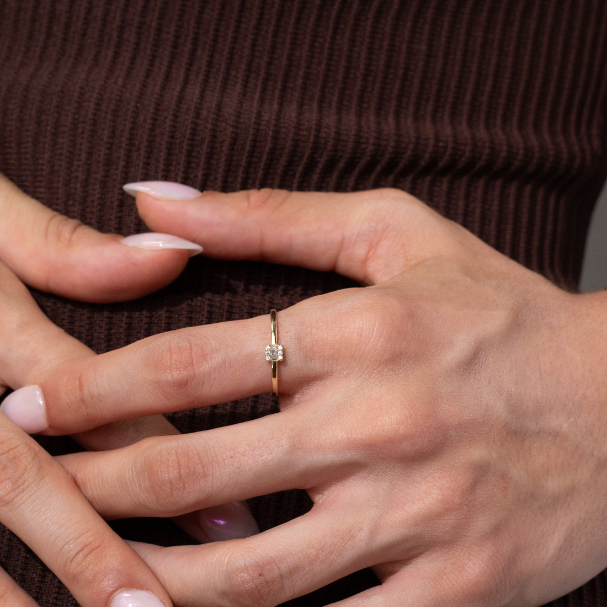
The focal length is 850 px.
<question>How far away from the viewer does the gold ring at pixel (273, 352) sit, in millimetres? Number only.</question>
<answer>186</answer>
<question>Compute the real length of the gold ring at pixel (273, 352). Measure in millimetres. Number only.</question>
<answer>19</answer>
